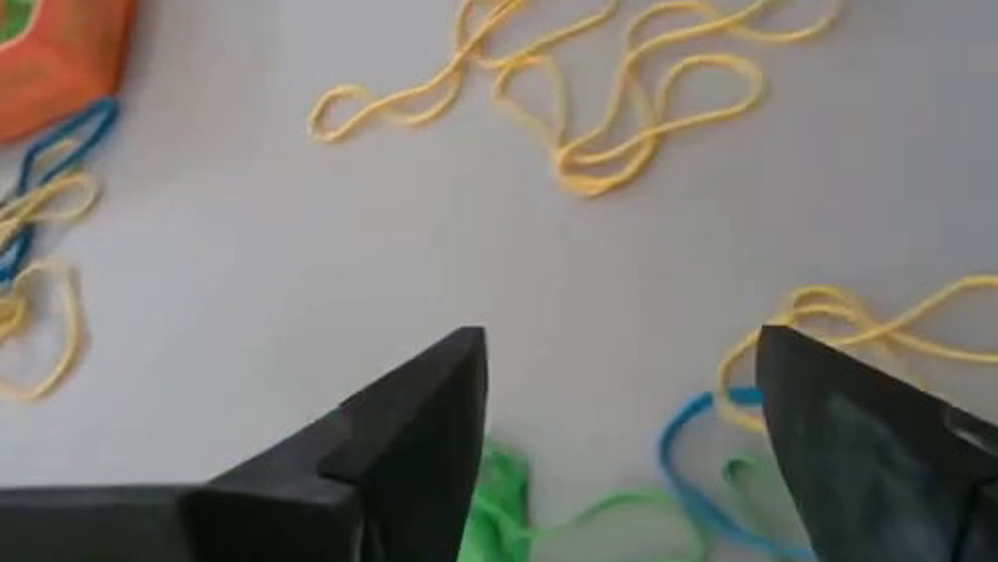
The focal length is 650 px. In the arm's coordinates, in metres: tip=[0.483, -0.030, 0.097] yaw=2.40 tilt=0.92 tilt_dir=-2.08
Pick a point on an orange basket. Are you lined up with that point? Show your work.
Orange basket: at (2, 90)
Where the gripper would land if lowered vertically: (697, 471)
Error right in the image ≈ -0.348 m
Error up in the image ≈ 0.214 m
Image right, in the arm's axes = (cos(yaw), sin(yaw)) = (cos(2.40), sin(2.40)) = (-0.737, 0.675)
Image up, in the arm's axes = (-sin(yaw), cos(yaw)) = (-0.675, -0.737)
Move = error right × image right + error up × image up = -0.348 × (-0.737, 0.675) + 0.214 × (-0.675, -0.737) = (0.112, -0.393) m
Target = tip + move = (0.483, -0.030) + (0.112, -0.393) = (0.595, -0.423) m
Distance to move = √(0.112² + (-0.393)²) = 0.409 m
Lined up (within 0.02 m)? 0.409 ≥ 0.02, so no
